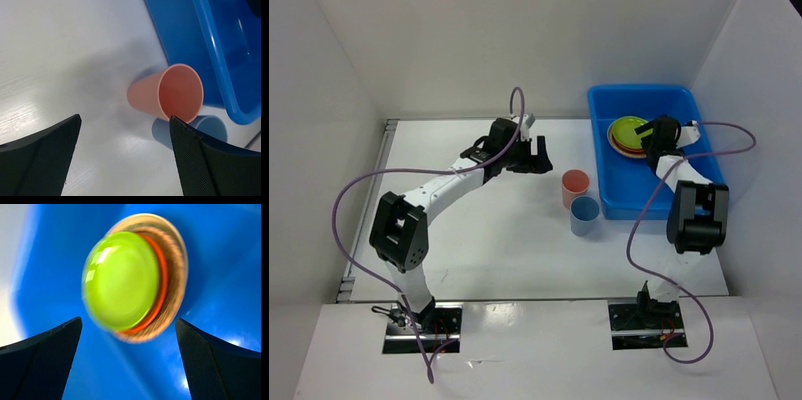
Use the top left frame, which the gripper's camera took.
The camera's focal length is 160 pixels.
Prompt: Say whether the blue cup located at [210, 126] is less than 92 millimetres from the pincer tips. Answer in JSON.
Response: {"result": false}

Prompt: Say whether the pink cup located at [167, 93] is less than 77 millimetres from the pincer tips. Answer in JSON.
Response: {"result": false}

